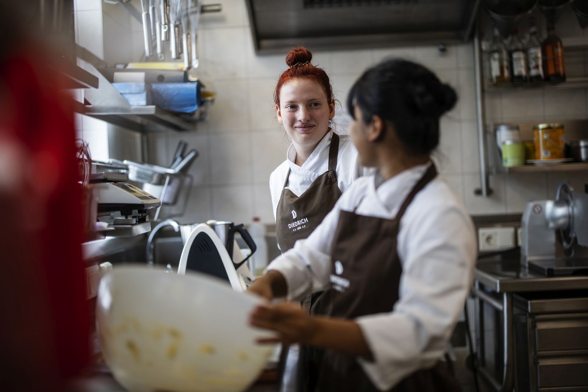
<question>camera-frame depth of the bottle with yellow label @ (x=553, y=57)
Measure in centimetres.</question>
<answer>302.2 cm</answer>
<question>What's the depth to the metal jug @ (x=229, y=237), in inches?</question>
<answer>92.1 in</answer>
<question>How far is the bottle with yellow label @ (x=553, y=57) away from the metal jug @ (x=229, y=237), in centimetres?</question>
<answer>171.5 cm</answer>
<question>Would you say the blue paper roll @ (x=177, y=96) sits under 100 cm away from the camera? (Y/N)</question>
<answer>N</answer>
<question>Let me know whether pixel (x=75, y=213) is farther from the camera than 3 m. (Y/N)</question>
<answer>N</answer>
